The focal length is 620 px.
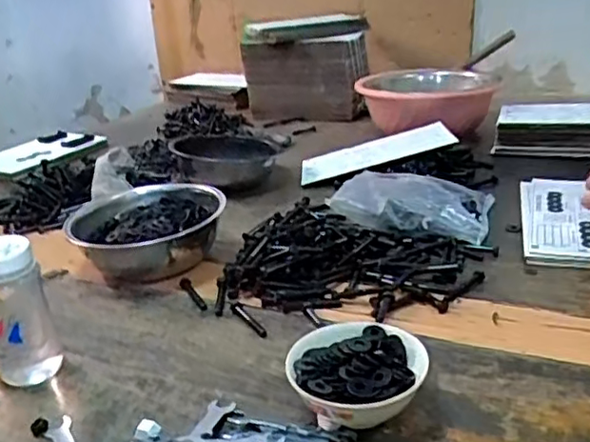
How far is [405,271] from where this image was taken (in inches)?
35.52

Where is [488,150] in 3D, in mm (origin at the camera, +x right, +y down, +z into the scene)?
(446, -161, 1420)

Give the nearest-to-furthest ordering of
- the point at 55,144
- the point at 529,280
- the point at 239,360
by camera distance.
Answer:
the point at 239,360 → the point at 529,280 → the point at 55,144

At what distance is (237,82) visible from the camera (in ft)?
7.166

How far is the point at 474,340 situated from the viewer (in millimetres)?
739

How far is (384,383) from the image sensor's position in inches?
23.55

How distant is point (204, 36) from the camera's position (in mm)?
2498

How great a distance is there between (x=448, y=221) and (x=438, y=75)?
94.8cm

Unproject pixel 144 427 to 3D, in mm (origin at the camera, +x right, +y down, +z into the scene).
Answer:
(-155, 211, 633)

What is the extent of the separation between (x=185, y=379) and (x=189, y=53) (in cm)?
210.0

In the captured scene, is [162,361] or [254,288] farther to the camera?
[254,288]

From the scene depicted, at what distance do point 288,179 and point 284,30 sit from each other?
69.4 cm

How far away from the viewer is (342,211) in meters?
1.108

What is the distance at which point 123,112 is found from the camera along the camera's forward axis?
2830 mm

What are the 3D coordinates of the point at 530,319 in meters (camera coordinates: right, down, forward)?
(0.298, 0.125, 0.780)

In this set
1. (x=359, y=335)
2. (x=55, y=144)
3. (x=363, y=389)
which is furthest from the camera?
(x=55, y=144)

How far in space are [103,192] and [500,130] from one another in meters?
0.901

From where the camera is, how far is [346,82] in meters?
1.817

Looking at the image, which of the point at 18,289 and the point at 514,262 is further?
the point at 514,262

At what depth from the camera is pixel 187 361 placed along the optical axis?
29.34 inches

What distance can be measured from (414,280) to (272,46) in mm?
1242

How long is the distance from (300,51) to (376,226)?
95.2 cm

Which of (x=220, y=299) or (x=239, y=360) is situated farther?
(x=220, y=299)
